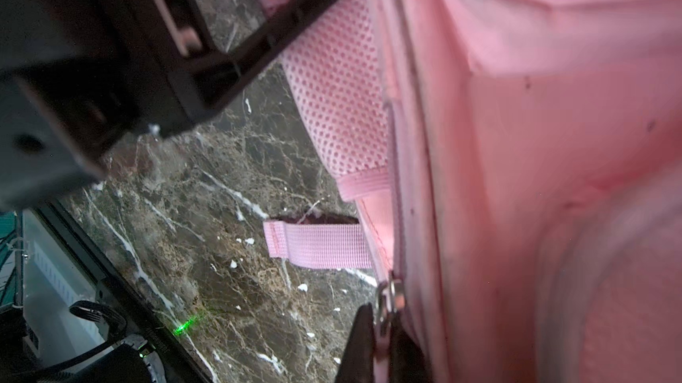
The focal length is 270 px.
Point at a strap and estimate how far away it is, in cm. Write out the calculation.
Position in the image: (319, 247)
Opposite edges: (316, 269), (318, 224)
Span in the image = sqrt((318 - 316)**2 + (269 - 224)**2) = 45 px
Physical span ~ 2.9 cm
Distance = focal length * physical span / span in the image = 270 * 2.9 / 45 = 17.4 cm
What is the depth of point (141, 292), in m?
0.285
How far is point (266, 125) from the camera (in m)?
0.184
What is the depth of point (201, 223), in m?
0.228
